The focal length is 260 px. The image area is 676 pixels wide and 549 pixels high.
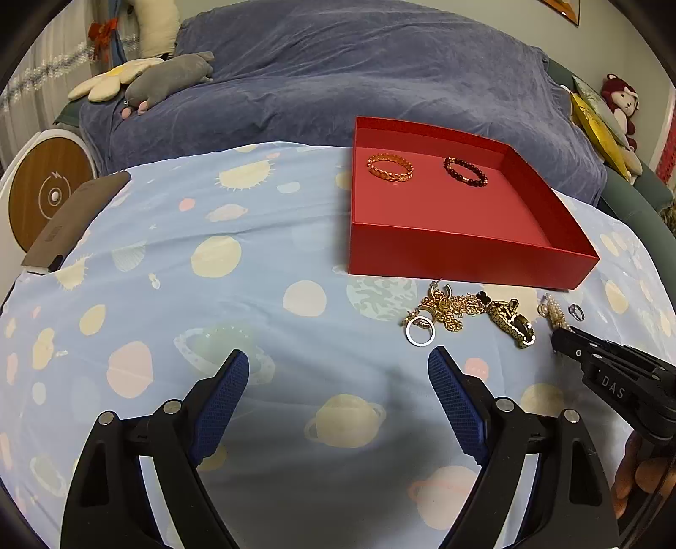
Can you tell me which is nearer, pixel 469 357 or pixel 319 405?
pixel 319 405

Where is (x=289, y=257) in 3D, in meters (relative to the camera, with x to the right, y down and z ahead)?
(-0.039, -0.020, 0.201)

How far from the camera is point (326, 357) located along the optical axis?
153 millimetres

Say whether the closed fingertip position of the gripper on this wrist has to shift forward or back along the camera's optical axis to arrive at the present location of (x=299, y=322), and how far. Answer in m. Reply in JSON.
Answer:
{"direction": "forward", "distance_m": 0.037}

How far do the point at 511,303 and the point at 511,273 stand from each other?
2.5 cm

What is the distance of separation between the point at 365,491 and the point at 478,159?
16.41 inches

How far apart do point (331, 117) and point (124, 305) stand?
70.1 cm

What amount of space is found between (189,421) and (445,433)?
0.13 meters

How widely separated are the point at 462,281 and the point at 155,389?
237 millimetres

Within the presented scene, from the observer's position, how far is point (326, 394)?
140mm

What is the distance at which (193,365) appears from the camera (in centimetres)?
14.2

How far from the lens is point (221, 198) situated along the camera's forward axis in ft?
0.82

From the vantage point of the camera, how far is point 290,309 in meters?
0.17

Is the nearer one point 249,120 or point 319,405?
point 319,405

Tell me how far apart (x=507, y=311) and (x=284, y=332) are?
0.16 metres

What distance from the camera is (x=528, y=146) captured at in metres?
0.63

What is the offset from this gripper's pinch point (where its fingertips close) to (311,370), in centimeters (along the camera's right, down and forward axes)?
(-1.6, 1.6, 1.8)

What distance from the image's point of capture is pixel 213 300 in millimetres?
173

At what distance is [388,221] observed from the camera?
0.23m

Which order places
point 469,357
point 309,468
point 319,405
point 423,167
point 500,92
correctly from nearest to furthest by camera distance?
point 309,468, point 319,405, point 469,357, point 423,167, point 500,92

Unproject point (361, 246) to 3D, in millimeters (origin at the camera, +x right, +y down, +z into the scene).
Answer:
(14, -24, 171)

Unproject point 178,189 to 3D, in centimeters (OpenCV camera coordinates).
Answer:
(-19.8, -11.6, 26.3)

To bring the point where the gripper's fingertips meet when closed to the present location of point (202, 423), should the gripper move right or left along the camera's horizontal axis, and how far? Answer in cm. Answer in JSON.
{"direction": "left", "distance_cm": 4.2}

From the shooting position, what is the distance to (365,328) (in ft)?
0.55

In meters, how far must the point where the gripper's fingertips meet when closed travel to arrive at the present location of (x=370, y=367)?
0.03

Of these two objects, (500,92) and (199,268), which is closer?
(199,268)

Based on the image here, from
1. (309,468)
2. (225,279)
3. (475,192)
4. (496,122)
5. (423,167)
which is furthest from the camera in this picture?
(496,122)
